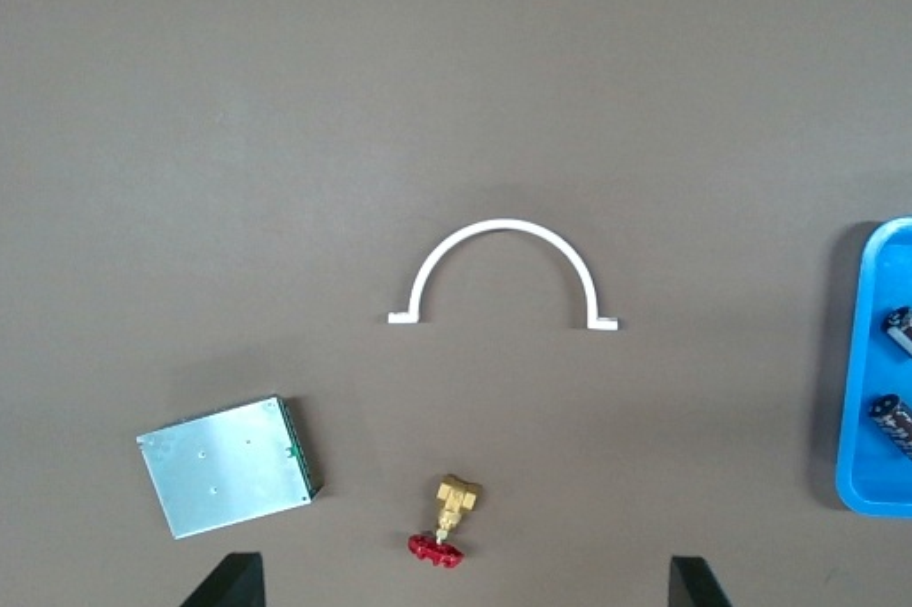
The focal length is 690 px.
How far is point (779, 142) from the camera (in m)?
0.59
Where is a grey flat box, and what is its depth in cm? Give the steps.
Pixel: (224, 465)
Opposite edges: (154, 487), (301, 446)
Apparent size = √((301 − 154)² + (487 − 446)²) = 153 px
True size ≈ 13.6 cm
Distance from the camera = focal length × true size ÷ apparent size = 690 × 13.6 ÷ 153 = 61.3 cm
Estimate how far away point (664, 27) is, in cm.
58.3
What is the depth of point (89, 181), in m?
0.60
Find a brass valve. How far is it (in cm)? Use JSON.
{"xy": [444, 526], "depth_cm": 61.4}
